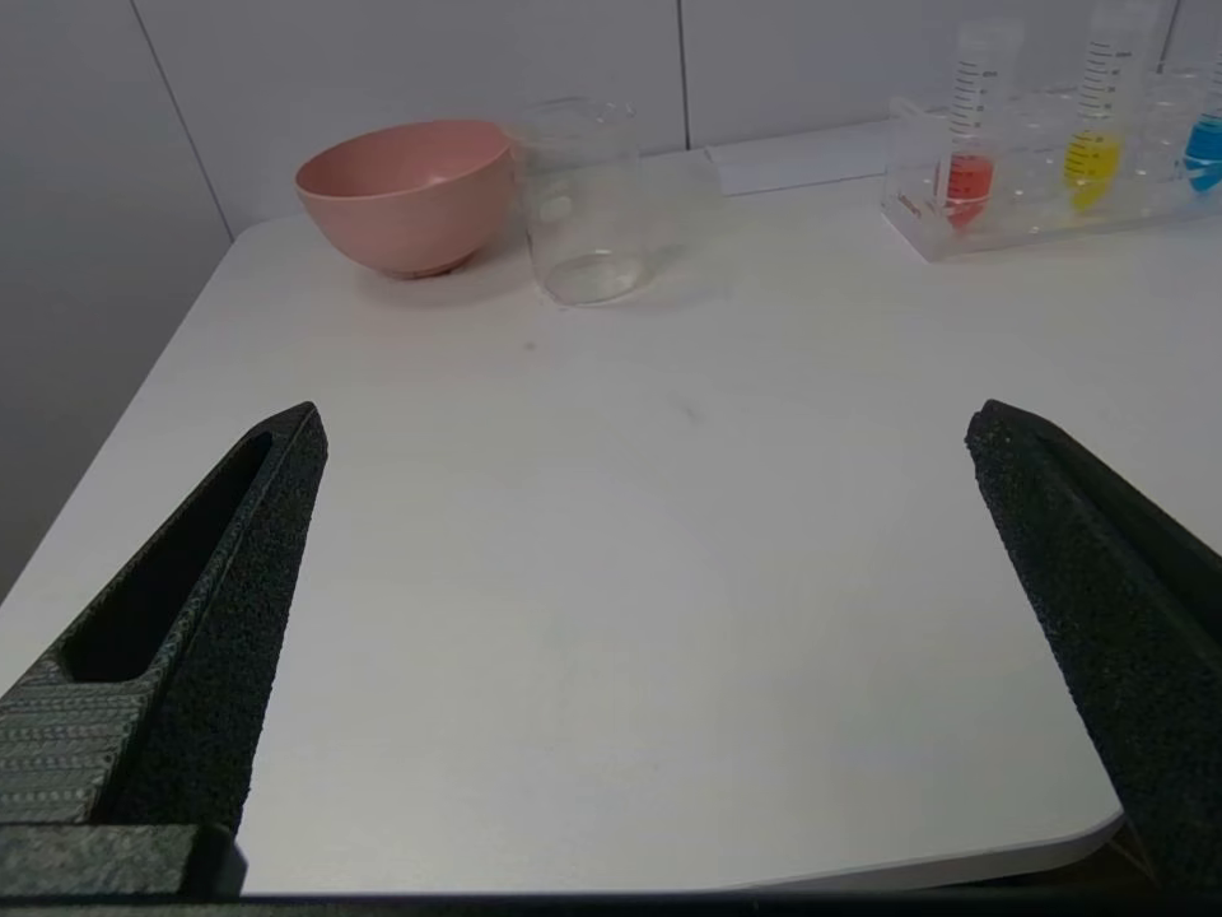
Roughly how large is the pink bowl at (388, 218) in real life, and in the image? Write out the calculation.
Real span ≈ 12.9 cm
Edge pixels: (308, 213), (512, 188)
Span in the image = √((512 − 308)² + (213 − 188)²) = 206 px
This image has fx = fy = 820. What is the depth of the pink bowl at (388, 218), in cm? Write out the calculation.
Distance = focal length × real span / span in the image = 820 × 12.9 / 206 = 51.3 cm
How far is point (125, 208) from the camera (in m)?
0.679
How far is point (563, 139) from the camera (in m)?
0.502
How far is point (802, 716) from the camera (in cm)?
27.3
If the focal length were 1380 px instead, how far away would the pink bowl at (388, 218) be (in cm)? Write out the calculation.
Distance = focal length × real span / span in the image = 1380 × 12.9 / 206 = 86.4 cm
